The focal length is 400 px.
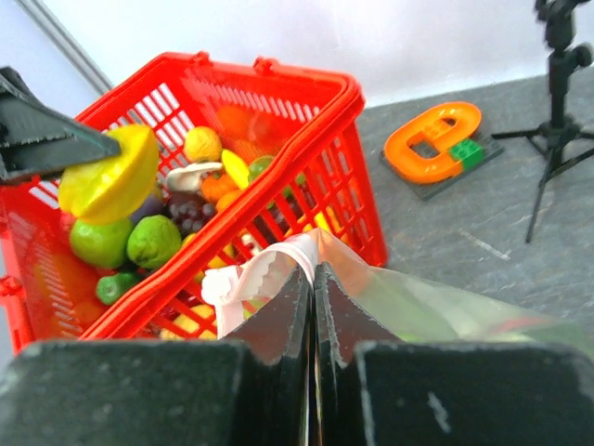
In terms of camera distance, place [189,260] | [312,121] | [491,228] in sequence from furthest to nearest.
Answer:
1. [491,228]
2. [312,121]
3. [189,260]

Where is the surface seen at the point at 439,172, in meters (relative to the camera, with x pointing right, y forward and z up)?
(0.186, 0.513, 0.066)

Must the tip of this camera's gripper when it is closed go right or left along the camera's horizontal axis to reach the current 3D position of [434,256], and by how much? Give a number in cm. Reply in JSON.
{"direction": "right", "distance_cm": 15.6}

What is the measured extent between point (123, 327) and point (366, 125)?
1.786 feet

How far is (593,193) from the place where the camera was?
1.390 ft

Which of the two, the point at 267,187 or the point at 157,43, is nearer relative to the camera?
the point at 267,187

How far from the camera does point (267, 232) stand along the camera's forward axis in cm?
32.2

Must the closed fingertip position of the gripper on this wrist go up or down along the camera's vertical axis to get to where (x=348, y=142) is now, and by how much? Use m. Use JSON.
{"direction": "up", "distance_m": 0.085}

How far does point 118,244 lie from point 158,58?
0.292 meters

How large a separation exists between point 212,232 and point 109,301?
251mm

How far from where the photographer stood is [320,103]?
36.7cm

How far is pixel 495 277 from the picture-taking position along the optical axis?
0.413 metres

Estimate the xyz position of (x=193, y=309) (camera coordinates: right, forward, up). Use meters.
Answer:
(-0.078, 0.308, -0.066)

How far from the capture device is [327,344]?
0.246 feet

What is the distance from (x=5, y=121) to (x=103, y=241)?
0.238 m

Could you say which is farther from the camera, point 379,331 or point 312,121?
point 312,121

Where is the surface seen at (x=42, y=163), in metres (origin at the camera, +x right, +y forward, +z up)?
(-0.196, 0.318, 0.046)

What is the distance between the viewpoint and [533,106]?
0.548 m

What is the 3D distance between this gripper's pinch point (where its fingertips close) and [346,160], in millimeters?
221

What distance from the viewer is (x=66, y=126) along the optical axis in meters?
0.320

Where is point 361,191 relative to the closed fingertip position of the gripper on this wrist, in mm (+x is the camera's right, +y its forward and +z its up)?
(56, 232, 47)

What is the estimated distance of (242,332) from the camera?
8.4cm

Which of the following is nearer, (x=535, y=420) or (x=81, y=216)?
(x=535, y=420)

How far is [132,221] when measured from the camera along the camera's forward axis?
580 millimetres

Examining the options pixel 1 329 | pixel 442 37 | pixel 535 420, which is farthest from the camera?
pixel 1 329

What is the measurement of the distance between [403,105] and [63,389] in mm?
714

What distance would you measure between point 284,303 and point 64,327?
1.011ft
